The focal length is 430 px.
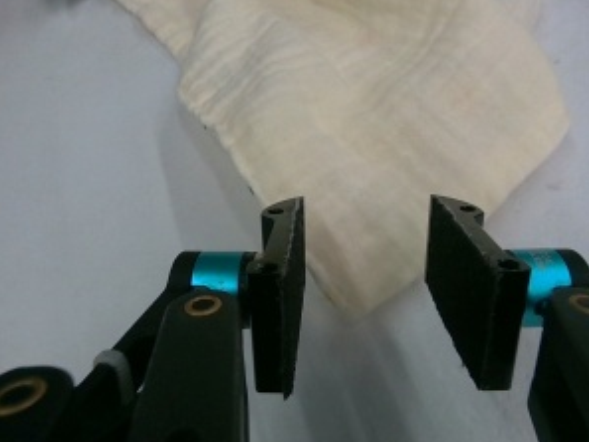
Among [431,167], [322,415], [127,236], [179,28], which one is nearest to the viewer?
[322,415]

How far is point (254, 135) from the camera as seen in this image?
154mm

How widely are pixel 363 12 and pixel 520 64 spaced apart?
0.065 metres

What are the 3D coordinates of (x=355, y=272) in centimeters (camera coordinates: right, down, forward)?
(1.8, 1.5, 12.4)

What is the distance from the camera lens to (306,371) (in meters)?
0.113

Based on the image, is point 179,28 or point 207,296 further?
point 179,28

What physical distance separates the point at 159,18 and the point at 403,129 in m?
0.146

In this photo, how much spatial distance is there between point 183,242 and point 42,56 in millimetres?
146

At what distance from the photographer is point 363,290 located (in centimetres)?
12.1

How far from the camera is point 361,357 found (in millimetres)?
112

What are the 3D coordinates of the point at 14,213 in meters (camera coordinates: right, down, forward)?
(-0.103, -0.003, 0.165)

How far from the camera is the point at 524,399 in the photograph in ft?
0.327

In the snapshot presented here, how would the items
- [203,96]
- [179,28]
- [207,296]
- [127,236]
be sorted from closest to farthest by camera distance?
[207,296] < [127,236] < [203,96] < [179,28]

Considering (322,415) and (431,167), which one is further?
(431,167)

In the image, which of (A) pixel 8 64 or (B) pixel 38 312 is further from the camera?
(A) pixel 8 64

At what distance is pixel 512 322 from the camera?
67 mm

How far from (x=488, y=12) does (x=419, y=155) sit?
0.220ft

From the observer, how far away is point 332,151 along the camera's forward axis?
14.1cm

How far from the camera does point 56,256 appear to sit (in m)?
0.150

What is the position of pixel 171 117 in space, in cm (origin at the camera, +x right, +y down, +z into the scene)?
(-4.9, -4.2, 17.7)

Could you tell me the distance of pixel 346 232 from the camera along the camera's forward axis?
0.404 feet

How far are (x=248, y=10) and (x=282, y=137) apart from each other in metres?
0.072
